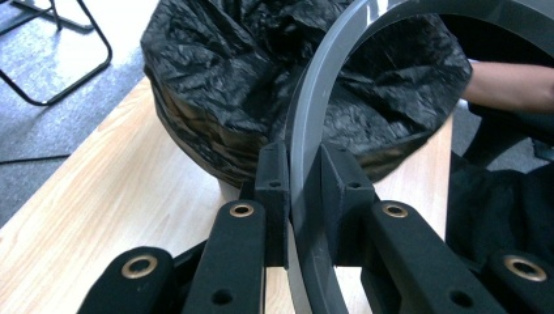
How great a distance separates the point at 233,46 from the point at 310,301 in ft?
0.839

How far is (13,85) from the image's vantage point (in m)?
1.091

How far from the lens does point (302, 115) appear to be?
0.103 meters

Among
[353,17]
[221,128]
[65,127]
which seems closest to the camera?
[353,17]

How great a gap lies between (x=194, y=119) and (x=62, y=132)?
1.256 metres

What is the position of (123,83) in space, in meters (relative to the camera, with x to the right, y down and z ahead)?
(-0.714, -0.345, 1.313)

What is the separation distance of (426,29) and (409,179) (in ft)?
0.938

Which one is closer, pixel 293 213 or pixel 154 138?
pixel 293 213

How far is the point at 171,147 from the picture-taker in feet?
1.579

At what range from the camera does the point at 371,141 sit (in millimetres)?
182

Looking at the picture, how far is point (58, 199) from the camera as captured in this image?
0.418 metres

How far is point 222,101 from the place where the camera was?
192 millimetres

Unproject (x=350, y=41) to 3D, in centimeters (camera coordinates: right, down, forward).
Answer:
(3.3, -5.2, 12.6)

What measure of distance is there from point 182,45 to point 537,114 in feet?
2.084

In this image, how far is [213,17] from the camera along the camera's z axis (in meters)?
0.271

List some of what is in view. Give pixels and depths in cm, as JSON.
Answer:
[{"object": "black bag", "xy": [229, 79], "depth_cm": 20.4}]

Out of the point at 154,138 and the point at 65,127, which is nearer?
the point at 154,138

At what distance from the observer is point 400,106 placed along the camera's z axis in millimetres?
194
